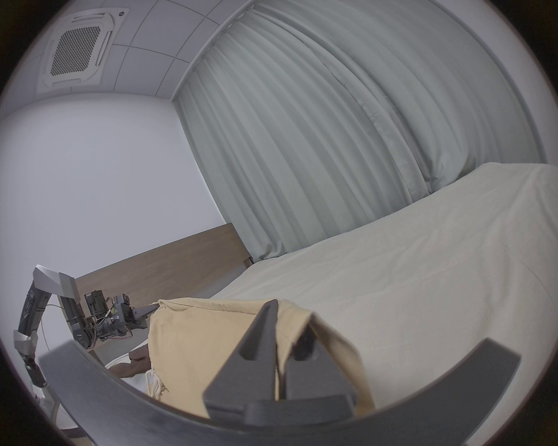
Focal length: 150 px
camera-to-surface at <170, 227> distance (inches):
42.4
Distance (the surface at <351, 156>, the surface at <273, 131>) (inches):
23.9
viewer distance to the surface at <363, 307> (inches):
10.7
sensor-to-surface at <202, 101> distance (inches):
49.8
